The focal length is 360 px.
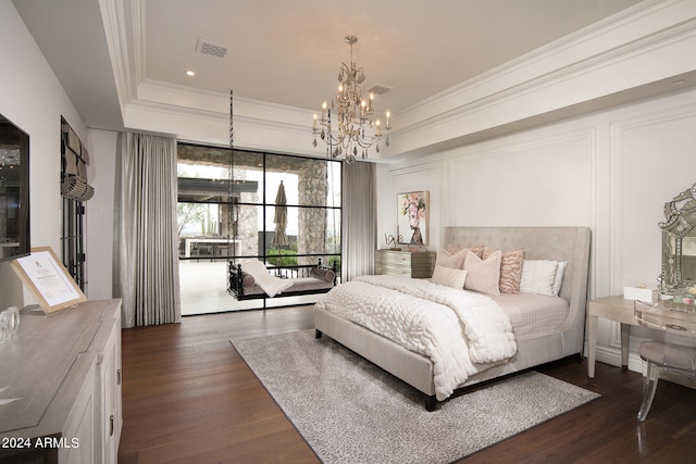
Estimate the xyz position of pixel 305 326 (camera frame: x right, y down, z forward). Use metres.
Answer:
(-0.57, 1.26, 4.75)

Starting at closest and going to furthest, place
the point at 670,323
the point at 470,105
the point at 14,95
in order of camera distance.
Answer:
the point at 14,95, the point at 670,323, the point at 470,105

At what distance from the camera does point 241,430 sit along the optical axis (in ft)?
7.64

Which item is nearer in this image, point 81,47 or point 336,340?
point 81,47

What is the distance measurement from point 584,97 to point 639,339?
2.30 metres

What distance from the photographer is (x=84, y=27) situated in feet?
7.47

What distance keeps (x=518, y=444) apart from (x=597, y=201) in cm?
258

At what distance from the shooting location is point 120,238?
4660 millimetres

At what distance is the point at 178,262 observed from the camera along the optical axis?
502cm

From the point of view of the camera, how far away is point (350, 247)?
6.39 meters

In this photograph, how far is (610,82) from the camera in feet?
10.3

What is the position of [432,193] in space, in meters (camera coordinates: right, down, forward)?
(1.36, -0.61, 5.76)

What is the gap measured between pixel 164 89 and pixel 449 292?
4185mm

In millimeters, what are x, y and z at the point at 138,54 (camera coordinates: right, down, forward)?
(-2063, -1747, 3523)

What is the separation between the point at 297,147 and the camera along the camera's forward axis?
5562 millimetres

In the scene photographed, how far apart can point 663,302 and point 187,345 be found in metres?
4.49

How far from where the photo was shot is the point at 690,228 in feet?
9.66

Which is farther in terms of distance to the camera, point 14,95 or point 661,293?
point 661,293

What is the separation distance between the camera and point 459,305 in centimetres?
280

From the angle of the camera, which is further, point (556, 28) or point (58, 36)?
point (556, 28)

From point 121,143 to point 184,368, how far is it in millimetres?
3179

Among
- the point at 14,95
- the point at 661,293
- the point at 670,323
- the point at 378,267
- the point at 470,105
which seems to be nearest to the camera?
the point at 14,95

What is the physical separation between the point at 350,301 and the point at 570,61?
3107 millimetres
